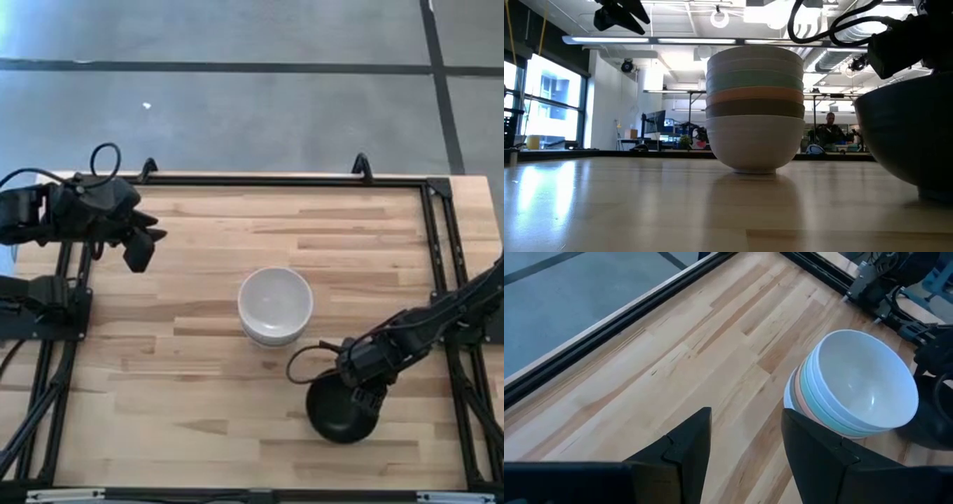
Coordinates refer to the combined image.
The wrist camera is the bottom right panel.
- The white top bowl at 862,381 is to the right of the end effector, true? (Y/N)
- Y
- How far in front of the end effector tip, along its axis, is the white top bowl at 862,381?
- Looks like 23.4 centimeters.
